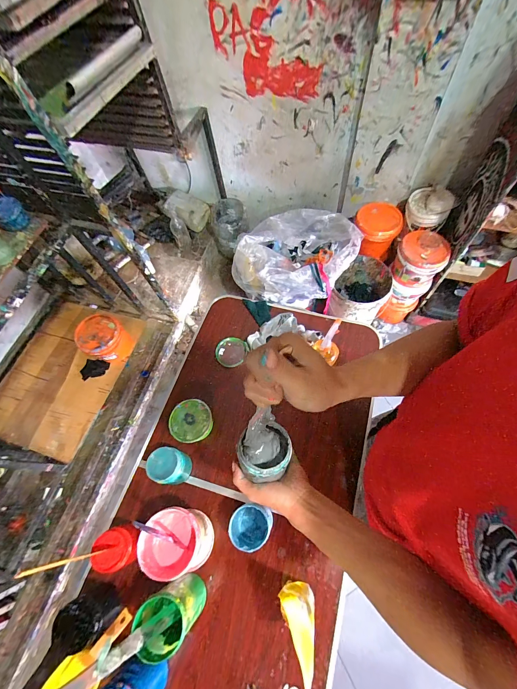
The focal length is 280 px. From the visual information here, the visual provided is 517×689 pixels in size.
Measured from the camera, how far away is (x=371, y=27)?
928 millimetres

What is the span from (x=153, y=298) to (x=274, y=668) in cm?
162.8

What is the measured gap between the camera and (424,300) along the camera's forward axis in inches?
56.83

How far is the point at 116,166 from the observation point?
1.909 metres

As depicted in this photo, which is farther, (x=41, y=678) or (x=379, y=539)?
(x=41, y=678)

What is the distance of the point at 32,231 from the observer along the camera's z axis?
3.635 ft

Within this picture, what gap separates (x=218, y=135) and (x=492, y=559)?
1.792 meters

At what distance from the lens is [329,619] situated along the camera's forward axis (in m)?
0.550

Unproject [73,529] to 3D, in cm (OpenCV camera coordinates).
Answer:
(-79.7, 80.4, 120.8)

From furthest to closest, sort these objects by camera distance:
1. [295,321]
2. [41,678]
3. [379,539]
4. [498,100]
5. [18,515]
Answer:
[18,515], [498,100], [295,321], [41,678], [379,539]

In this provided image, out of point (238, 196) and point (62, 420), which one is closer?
point (62, 420)

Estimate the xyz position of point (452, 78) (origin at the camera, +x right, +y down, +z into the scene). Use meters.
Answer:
(0.671, -0.911, 0.960)

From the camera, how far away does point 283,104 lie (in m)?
1.250

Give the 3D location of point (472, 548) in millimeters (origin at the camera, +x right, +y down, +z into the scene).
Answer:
(182, 172, 213)

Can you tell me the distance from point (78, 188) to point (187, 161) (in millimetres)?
907

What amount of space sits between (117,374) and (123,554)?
107.0 centimetres

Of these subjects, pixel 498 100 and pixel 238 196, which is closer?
pixel 498 100

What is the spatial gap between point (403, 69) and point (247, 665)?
5.784ft

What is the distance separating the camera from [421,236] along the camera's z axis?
1.249 meters

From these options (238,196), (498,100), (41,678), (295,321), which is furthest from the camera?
(238,196)

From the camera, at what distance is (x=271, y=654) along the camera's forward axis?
556 millimetres

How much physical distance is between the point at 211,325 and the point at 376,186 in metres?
1.098

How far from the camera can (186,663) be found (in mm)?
560
